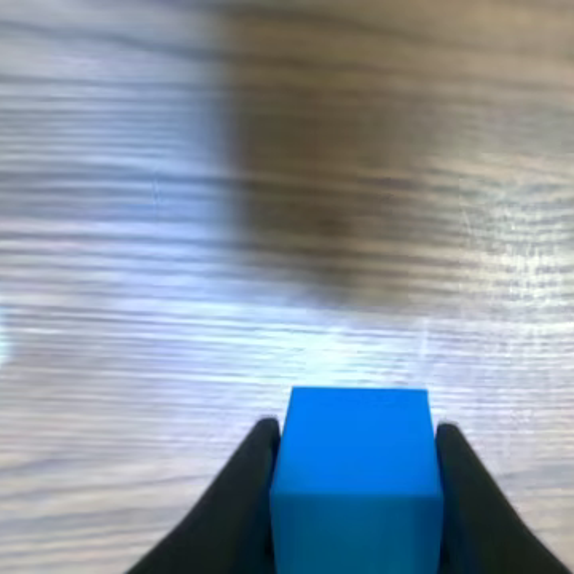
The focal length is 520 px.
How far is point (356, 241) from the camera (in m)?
0.134
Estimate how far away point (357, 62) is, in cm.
11.5
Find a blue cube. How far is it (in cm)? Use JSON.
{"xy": [354, 480], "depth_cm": 7.7}
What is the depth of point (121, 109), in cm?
11.9
